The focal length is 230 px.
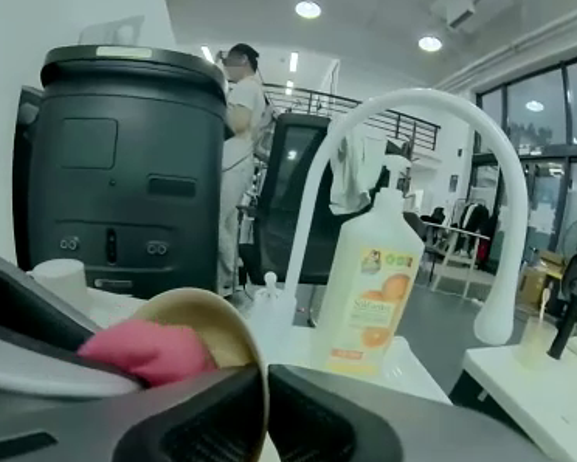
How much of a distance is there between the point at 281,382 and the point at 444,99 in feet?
0.738

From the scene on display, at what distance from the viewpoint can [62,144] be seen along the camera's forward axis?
0.402 meters

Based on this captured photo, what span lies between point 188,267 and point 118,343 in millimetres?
582

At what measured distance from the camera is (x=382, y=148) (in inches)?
28.80

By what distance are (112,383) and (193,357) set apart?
0.038 m

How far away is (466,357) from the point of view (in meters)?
0.407

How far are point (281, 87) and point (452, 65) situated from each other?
14.087 feet

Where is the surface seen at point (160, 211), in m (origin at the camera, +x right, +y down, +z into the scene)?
(-0.323, -0.053, 0.541)

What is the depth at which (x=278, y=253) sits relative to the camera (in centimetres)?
86.7

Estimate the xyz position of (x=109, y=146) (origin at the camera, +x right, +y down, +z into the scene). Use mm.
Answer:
(-423, -212, 453)

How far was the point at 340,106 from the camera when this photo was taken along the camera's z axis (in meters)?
5.299

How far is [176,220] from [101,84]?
0.399 m

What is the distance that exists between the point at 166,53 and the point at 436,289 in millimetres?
3330

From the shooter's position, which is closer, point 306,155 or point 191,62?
point 191,62

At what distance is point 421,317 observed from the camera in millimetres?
1972

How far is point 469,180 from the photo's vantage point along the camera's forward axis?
4.709m

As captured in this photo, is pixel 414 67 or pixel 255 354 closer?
pixel 255 354

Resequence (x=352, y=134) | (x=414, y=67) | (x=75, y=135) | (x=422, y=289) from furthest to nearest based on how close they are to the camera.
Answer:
(x=414, y=67) > (x=422, y=289) > (x=352, y=134) > (x=75, y=135)

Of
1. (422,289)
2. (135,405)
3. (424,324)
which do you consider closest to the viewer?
(135,405)

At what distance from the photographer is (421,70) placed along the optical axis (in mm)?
5014

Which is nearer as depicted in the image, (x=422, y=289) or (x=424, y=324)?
(x=424, y=324)

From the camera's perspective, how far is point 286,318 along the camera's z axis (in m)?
0.288

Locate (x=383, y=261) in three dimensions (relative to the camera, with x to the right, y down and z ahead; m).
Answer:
(0.112, 0.034, 0.267)
